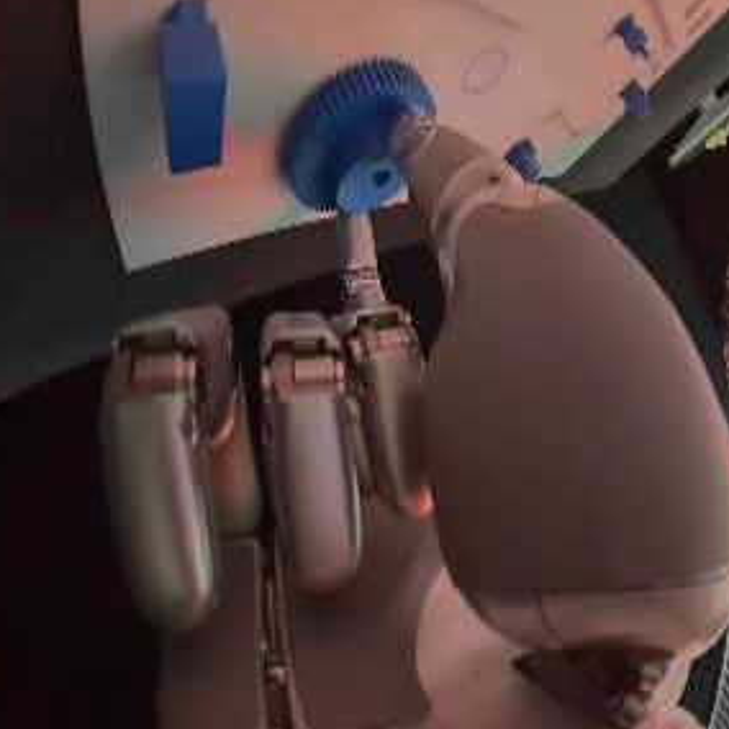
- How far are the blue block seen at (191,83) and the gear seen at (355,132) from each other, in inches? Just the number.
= 2.6
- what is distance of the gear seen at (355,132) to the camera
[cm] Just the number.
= 10.5
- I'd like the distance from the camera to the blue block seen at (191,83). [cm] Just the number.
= 5.1
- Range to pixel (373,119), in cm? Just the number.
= 10.3
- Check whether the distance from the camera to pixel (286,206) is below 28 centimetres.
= yes
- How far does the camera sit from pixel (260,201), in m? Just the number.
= 0.134
